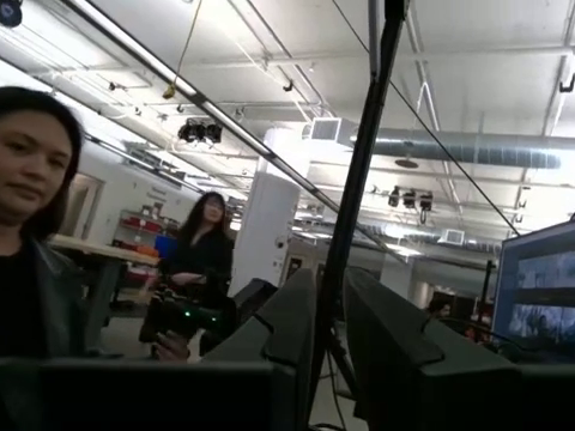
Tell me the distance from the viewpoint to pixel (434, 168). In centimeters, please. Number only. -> 448.4
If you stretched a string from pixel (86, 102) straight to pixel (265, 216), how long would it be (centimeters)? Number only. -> 276.4
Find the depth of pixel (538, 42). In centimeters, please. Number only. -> 255.2
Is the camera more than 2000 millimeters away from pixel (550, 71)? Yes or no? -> Yes.
